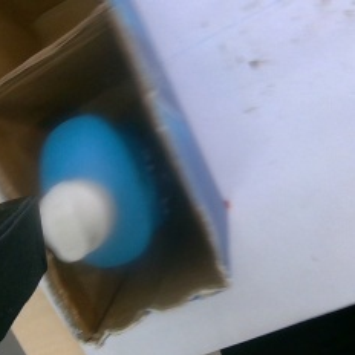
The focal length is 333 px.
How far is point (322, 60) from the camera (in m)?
0.301
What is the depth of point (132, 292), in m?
0.228
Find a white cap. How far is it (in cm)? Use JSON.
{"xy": [77, 221], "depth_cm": 14.2}
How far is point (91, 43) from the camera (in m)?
0.183
